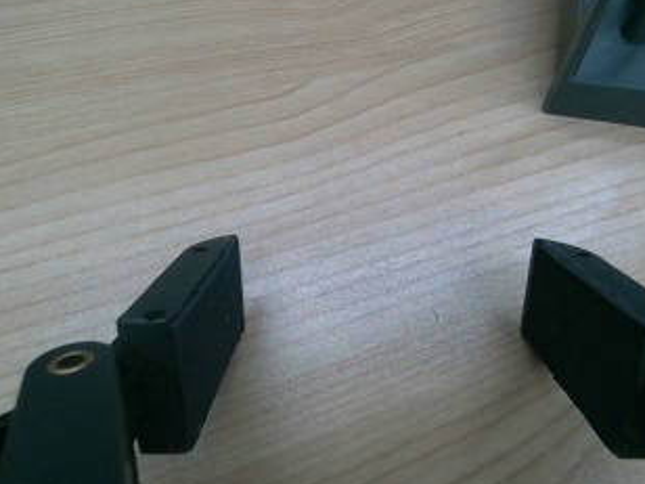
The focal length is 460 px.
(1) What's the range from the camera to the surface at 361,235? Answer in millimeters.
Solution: 121 mm
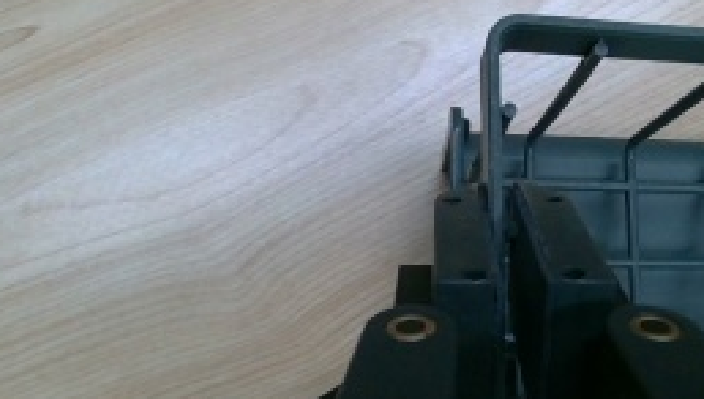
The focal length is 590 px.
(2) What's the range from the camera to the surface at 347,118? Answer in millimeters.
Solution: 205 mm
